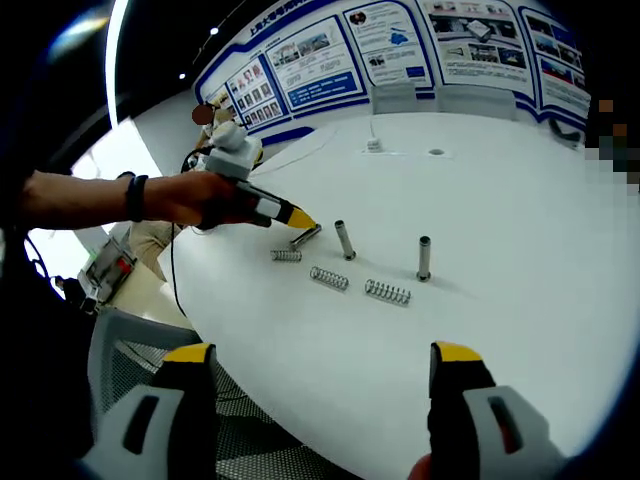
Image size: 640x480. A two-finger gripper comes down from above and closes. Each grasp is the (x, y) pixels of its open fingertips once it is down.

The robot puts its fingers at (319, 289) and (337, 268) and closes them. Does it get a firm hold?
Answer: Yes

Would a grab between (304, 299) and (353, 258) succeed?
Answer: No

